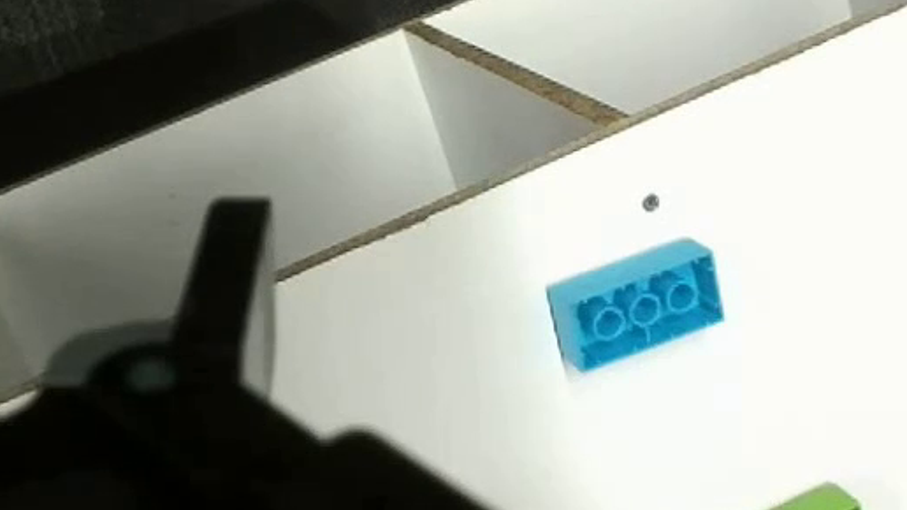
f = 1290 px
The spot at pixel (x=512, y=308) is 0.0 centimetres above the shelf.
